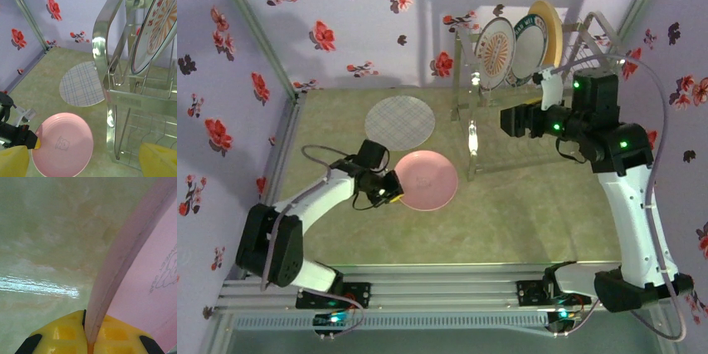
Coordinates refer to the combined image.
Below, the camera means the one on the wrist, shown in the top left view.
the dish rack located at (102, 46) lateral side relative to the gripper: Right
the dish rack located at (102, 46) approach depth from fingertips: 13.2 cm
